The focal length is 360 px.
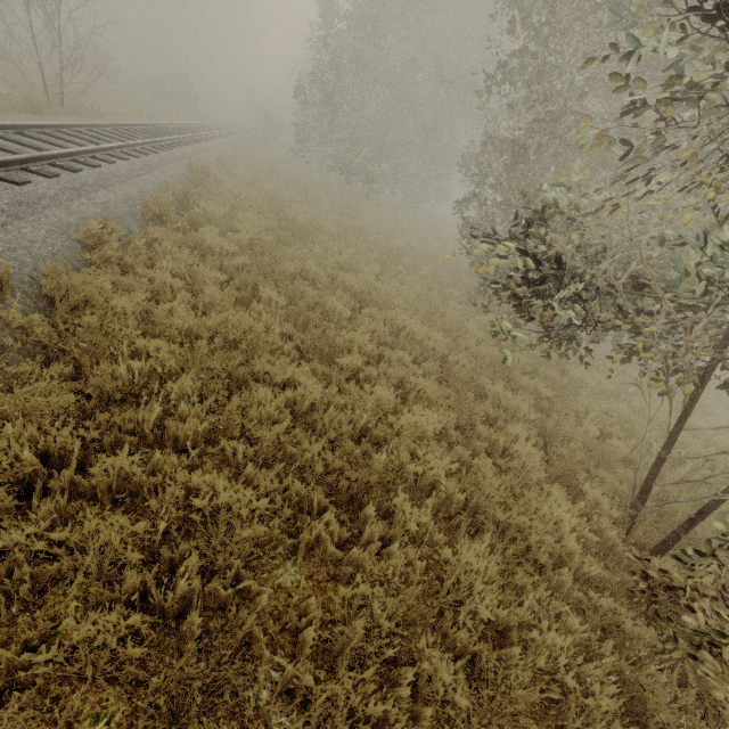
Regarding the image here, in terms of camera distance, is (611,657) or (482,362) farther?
(482,362)

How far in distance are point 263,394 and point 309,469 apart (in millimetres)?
1128

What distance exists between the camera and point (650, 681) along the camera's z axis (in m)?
3.03

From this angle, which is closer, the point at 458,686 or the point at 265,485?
the point at 458,686

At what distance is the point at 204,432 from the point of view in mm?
3848

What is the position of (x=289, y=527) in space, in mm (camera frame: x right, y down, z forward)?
(-704, 1542, 3439)

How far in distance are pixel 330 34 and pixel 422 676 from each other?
25.7m

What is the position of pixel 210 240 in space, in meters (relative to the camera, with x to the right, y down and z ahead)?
(-3.21, -2.57, 7.58)

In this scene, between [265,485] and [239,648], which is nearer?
[239,648]

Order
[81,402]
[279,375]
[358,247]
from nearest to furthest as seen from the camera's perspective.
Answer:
[81,402] → [279,375] → [358,247]

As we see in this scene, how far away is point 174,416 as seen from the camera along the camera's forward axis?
150 inches

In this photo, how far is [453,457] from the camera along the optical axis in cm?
471

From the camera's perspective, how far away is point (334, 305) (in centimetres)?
694

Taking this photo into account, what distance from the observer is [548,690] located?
287cm

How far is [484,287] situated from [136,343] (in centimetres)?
1063

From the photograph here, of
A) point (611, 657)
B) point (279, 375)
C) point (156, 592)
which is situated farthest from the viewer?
point (279, 375)

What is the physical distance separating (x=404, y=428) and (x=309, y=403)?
4.09 ft

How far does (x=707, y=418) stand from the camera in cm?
947

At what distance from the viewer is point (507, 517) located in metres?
4.11

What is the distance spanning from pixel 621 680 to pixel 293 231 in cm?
1163
